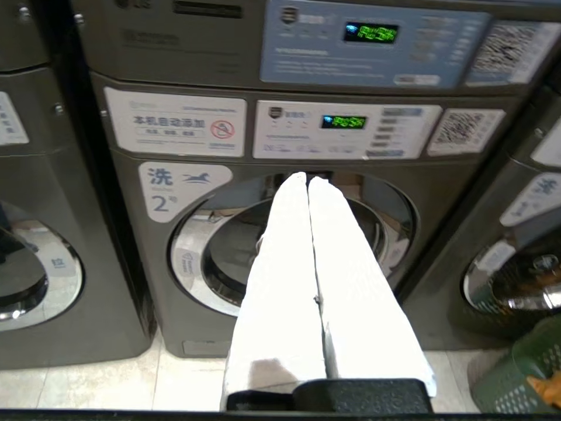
Question: what is distance between the green laundry basket at (x=540, y=357) and point (x=29, y=348)
Answer: 146.1 centimetres

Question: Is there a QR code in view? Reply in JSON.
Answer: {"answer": "yes"}

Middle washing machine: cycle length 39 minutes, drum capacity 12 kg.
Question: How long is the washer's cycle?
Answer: 39 minutes

Question: how far away is the green laundry basket at (x=540, y=357) from the camera in this shot
Answer: 111.8 centimetres

Question: Tell me how far into the scene point (x=186, y=379) sits, measured from the camera.
Answer: 119.6 centimetres

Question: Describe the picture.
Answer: A gripper with two long white fingers points toward a row of dark grey front-loading laundry machines with Chinese labels, with a green basket at the lower right.

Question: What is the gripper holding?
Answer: Nothing

